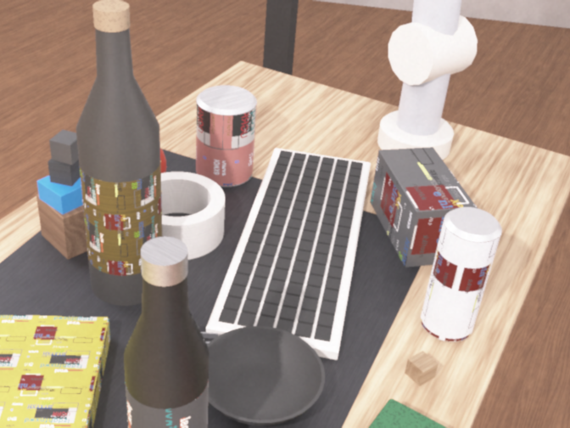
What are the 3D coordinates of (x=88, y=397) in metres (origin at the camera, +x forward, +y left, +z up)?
(0.644, 0.166, -0.155)

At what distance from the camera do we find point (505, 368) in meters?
1.84

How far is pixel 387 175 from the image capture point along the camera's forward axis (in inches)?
35.40

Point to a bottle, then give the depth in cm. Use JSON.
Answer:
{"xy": [118, 164], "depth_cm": 68.2}

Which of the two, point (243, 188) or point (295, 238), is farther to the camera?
point (243, 188)

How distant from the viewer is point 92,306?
774mm

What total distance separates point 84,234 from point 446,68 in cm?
49.8

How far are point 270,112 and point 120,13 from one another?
530 mm

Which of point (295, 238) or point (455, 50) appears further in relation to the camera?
point (455, 50)

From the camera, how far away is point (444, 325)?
0.76 m

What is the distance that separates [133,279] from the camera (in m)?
0.76

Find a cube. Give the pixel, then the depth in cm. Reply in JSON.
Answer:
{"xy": [64, 172], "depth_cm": 79.6}

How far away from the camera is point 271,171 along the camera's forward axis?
38.73 inches

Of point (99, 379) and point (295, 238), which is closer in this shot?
point (99, 379)

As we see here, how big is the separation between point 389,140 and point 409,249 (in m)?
0.24

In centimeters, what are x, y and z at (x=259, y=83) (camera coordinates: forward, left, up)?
(122.4, 4.0, 20.8)

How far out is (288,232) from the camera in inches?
34.40

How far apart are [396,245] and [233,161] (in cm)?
22.6

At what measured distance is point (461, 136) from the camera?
1.13 m
